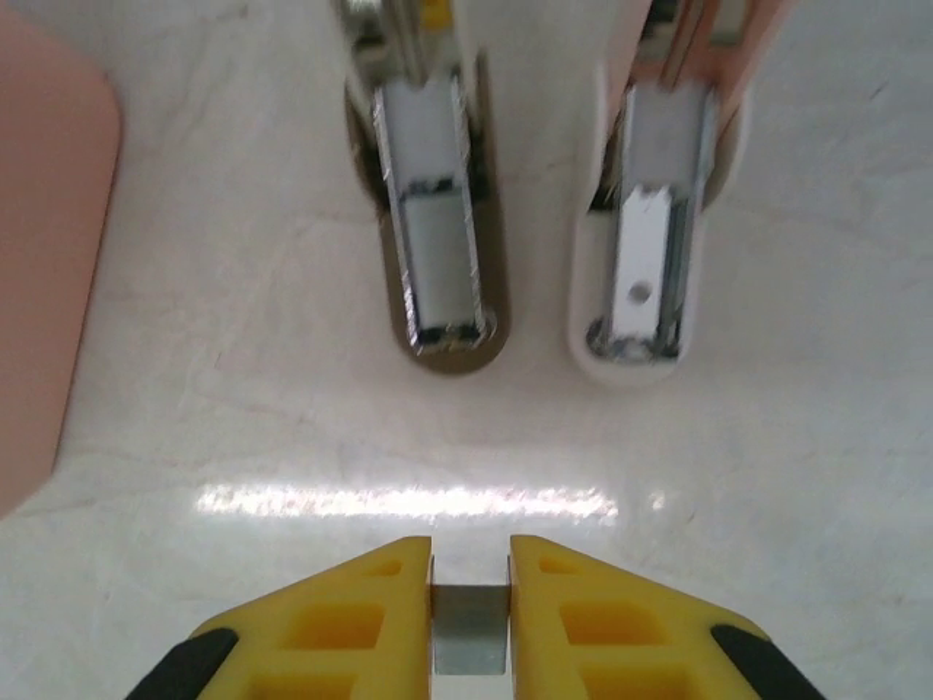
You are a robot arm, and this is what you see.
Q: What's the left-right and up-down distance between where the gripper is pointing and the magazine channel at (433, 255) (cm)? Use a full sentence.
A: Before approaching the magazine channel at (433, 255), the arm must first move 0.7cm left and 3.9cm up.
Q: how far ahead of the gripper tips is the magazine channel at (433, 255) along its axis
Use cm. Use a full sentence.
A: Along the gripper's pointing direction, the magazine channel at (433, 255) lies ahead of the fingertips by 4.4cm.
